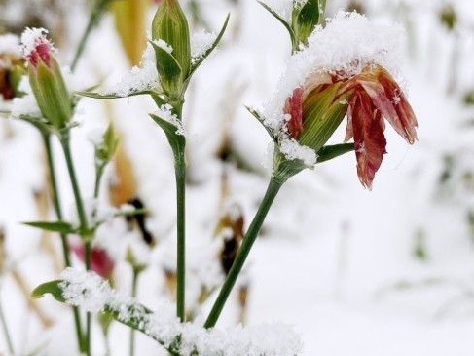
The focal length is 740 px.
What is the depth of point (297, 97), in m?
0.19
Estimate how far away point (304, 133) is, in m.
0.20
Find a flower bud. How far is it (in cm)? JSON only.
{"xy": [171, 44], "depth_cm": 19.7}
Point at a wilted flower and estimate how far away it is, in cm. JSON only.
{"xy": [343, 93], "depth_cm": 19.2}
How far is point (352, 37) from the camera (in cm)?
19.6
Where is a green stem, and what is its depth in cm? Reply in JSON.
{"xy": [82, 230], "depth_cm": 25.1}
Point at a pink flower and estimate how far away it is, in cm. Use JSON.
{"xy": [361, 114], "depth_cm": 19.4}
